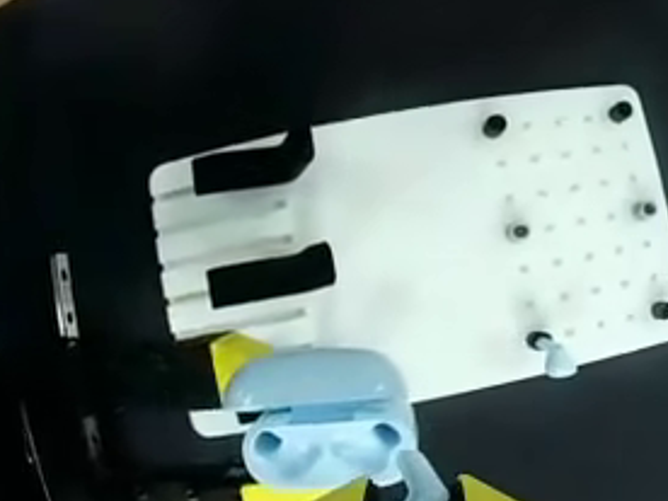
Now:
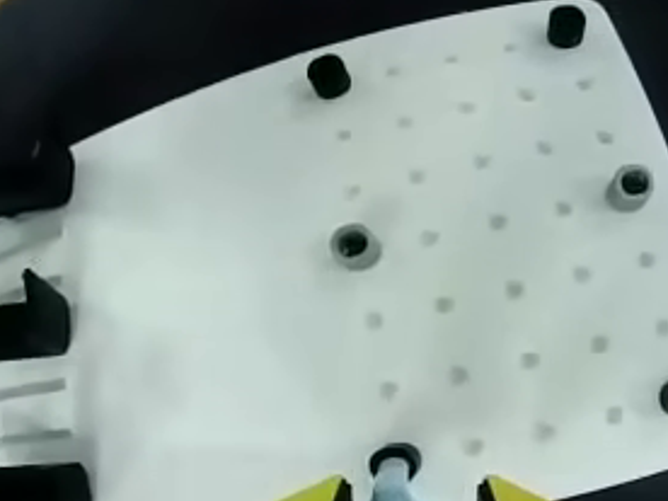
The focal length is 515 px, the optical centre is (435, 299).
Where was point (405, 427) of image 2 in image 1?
[539, 322]
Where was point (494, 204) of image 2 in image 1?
[580, 211]
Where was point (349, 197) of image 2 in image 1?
[507, 201]
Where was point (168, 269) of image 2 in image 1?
[394, 236]
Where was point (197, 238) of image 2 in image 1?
[414, 218]
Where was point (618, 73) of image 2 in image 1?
[642, 140]
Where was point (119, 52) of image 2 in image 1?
[300, 60]
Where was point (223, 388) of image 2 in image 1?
[439, 306]
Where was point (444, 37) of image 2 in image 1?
[552, 106]
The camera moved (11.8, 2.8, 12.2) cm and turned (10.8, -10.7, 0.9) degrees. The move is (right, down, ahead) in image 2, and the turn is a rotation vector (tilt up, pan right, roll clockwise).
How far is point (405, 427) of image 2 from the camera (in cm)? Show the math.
In image 1: (539, 322)
Lens distortion: small
With the camera's turn undone = (539, 322) rotated by (-10.8, 10.7, -0.9) degrees = (650, 423)
Parallax in x = 650 - 405 = 245 px
Pixels from centre = 650 - 435 = 215 px
Depth = (focal length × move right - pixels from centre × move ahead) / parallax = (515 × 11.8 - 215 × 12.2) / 245 = (6077 - 2623) / 245 = 3454 / 245 = 14.1 cm
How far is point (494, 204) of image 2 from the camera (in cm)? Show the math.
In image 1: (580, 211)
Lens distortion: small
With the camera's turn undone = (580, 211) rotated by (-10.8, 10.7, -0.9) degrees = (687, 303)
Parallax in x = 687 - 494 = 193 px
Pixels from centre = 687 - 435 = 252 px
Depth = (focal length × move right - pixels from centre × move ahead) / parallax = (515 × 11.8 - 252 × 12.2) / 193 = (6077 - 3074.4) / 193 = 3002.6 / 193 = 15.6 cm
